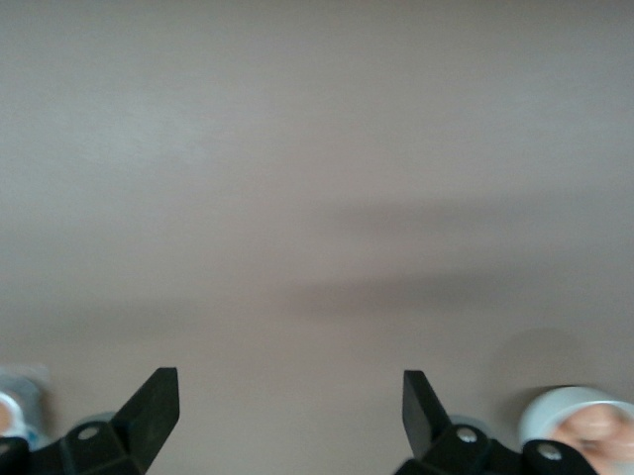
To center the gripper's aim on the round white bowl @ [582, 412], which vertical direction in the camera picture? down
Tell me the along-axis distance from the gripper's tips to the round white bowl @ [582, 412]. 19.0 cm
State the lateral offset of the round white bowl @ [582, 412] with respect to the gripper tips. right 27.0 cm
